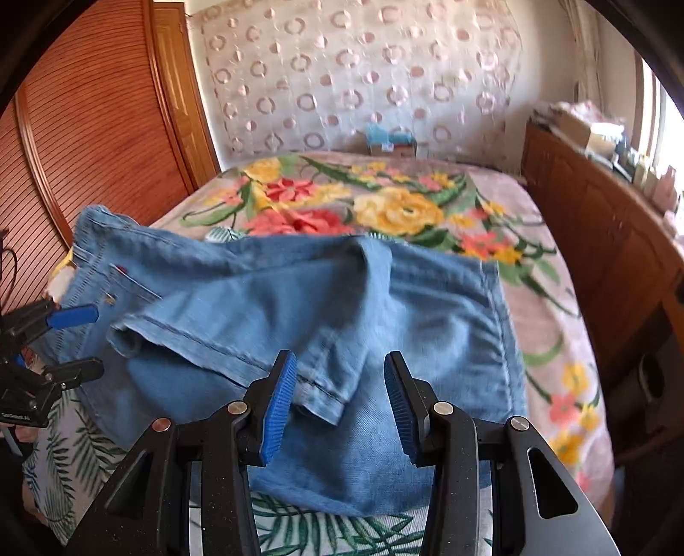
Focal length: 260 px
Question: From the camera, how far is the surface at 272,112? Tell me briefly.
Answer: The depth is 1595 mm.

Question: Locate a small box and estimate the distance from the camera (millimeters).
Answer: 389,141, 1503 mm

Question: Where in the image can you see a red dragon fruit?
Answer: I don't see a red dragon fruit.

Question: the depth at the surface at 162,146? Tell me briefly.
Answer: 894 mm.

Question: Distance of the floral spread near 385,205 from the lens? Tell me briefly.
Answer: I'd estimate 865 mm.

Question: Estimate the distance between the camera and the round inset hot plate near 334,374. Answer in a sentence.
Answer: I can't find the round inset hot plate in this picture.

